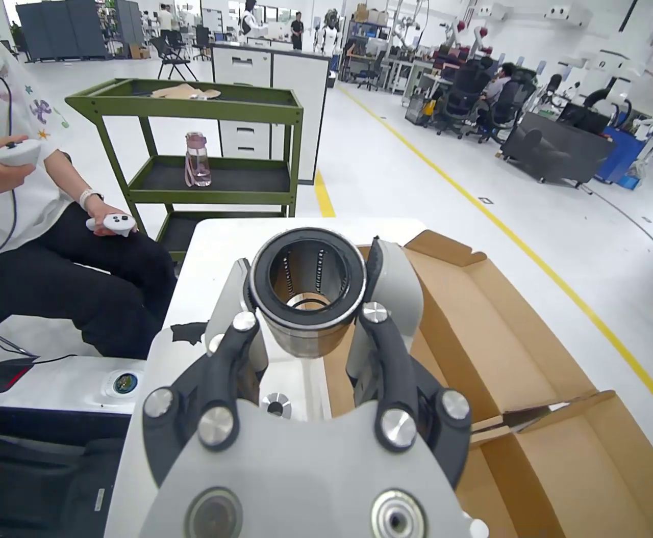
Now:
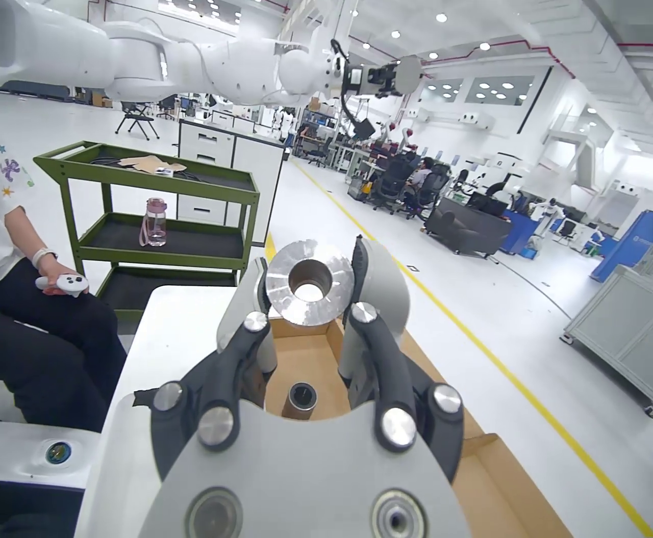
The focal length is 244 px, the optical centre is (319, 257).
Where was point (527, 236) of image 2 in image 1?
[629, 160]
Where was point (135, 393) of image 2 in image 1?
[173, 328]
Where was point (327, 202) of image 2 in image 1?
[380, 131]
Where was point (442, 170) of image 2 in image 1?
[526, 78]
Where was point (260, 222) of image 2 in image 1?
[306, 156]
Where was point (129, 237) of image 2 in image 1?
[176, 178]
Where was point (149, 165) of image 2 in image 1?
[181, 94]
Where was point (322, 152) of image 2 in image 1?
[373, 72]
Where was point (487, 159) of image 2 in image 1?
[587, 60]
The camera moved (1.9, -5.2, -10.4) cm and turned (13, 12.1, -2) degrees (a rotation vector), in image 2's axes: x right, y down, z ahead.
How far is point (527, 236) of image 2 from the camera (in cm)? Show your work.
In image 1: (629, 160)
Lens distortion: too large to triangulate
Estimated depth ≈ 324.3 cm
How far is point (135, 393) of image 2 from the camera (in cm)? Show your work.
In image 1: (173, 328)
Lens distortion: too large to triangulate
Estimated depth ≈ 32.2 cm
